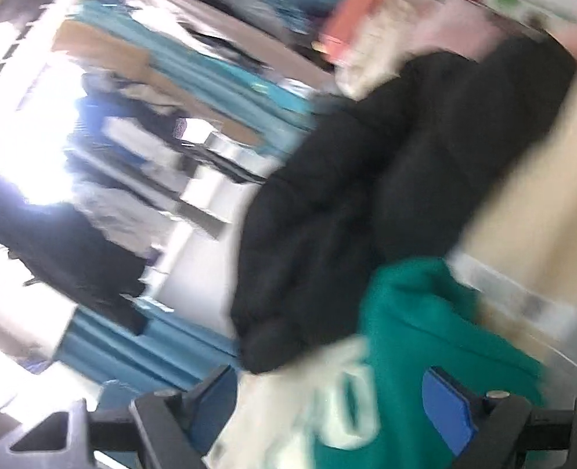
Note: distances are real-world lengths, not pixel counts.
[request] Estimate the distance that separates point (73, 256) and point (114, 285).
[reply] about 0.2 m
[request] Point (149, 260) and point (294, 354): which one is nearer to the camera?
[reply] point (294, 354)
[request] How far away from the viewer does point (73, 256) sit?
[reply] about 1.4 m
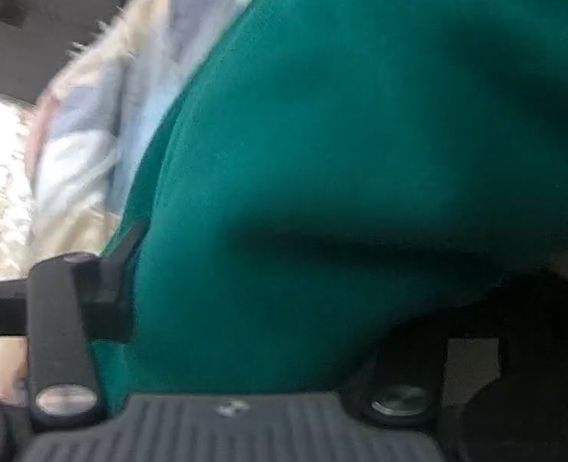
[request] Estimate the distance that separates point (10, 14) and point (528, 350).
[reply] about 1.9 m
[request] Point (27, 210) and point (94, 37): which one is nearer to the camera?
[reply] point (27, 210)
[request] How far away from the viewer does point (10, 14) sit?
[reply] about 1.6 m
